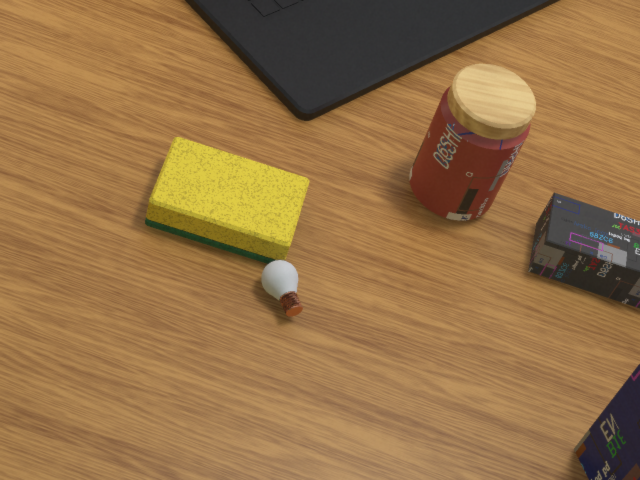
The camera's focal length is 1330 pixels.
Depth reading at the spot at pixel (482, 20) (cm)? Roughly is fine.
~106cm
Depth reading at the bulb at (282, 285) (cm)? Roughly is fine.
~85cm
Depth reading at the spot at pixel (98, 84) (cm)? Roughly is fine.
~94cm
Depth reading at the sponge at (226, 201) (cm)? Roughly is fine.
~87cm
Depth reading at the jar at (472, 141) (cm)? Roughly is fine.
~87cm
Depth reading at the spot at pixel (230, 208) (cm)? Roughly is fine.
~87cm
